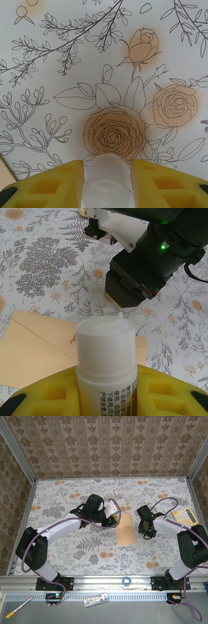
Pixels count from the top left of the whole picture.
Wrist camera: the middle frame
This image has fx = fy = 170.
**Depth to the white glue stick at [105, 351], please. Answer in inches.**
About 2.2 inches.

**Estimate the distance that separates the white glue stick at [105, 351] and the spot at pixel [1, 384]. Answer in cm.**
About 22.9 centimetres.

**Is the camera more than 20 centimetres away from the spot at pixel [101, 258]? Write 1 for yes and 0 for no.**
1

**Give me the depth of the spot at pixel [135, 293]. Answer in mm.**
About 221 millimetres.

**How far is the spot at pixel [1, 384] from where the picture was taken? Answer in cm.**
About 22.1 centimetres.

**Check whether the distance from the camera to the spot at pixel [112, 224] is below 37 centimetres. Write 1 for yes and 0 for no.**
1

